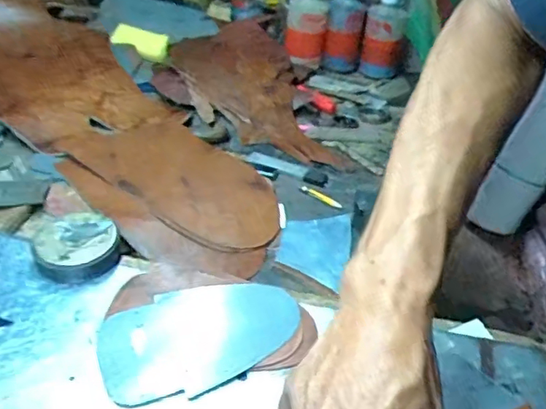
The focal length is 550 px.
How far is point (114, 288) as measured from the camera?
49.2cm

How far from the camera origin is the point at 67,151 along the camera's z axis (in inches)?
27.46

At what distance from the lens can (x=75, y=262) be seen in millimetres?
490

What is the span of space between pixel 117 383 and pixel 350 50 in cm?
80.8

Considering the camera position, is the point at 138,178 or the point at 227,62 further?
the point at 227,62

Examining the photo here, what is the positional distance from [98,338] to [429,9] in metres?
0.810

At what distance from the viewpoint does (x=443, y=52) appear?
365 millimetres

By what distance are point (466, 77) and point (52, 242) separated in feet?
1.245

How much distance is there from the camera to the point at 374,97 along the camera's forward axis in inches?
38.82

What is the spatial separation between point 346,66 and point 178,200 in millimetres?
563

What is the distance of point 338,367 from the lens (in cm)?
30.1

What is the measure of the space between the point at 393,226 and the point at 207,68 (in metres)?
0.679

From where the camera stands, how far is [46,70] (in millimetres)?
859

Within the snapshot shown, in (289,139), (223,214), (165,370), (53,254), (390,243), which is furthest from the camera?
(289,139)

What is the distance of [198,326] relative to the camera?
0.458m

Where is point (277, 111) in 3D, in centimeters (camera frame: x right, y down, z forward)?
(0.6, -14.6, 86.0)

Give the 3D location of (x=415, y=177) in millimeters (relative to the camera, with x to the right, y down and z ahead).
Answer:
(87, -16, 334)

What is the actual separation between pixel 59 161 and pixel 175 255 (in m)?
0.242

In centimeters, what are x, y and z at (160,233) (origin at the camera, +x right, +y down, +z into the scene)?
(-11.8, 3.0, 57.0)

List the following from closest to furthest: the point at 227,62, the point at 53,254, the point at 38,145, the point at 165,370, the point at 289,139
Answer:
the point at 165,370 → the point at 53,254 → the point at 38,145 → the point at 289,139 → the point at 227,62

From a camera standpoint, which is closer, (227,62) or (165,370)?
(165,370)

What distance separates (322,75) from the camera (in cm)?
103.4

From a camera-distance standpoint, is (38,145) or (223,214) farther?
(38,145)
